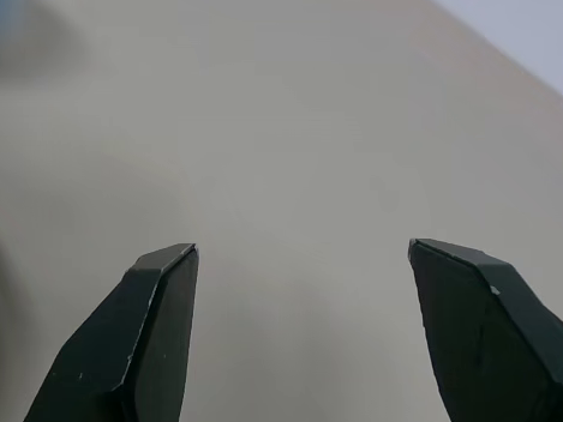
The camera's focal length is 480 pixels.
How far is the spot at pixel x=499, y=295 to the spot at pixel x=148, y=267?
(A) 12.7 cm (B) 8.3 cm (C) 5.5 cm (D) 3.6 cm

C

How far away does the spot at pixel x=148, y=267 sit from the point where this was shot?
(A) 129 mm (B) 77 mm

B

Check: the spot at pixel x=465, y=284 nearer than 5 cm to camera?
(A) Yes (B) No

B

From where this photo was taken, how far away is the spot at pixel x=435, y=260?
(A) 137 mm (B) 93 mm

B

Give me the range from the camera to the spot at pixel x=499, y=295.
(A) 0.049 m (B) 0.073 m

B

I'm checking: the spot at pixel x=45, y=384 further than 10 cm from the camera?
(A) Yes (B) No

B

